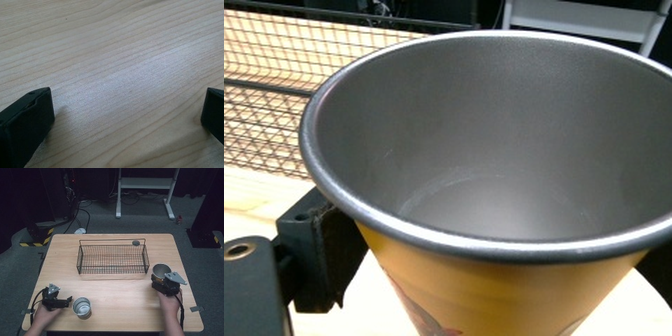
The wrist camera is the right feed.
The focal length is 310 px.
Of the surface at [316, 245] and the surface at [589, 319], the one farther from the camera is the surface at [589, 319].
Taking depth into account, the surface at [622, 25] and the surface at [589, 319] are 178.9 cm apart.
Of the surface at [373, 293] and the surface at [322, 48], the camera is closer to the surface at [373, 293].
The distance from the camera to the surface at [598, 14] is 152.3 cm.
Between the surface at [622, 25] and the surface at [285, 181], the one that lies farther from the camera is the surface at [622, 25].
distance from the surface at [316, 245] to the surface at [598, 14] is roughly 185.3 cm
